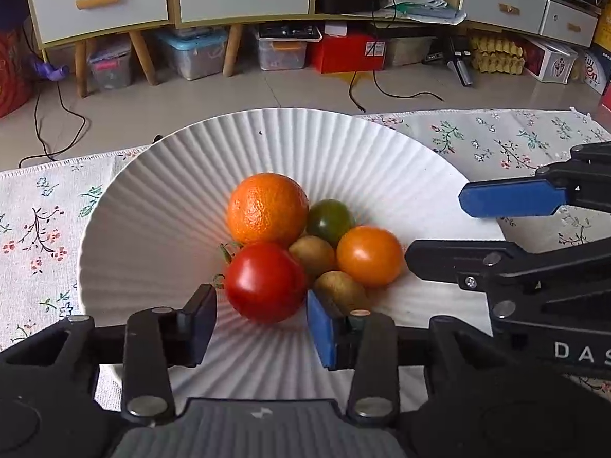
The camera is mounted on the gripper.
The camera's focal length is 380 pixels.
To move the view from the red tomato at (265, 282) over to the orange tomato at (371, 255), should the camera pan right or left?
right
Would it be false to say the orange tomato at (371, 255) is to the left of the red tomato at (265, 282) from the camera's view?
yes
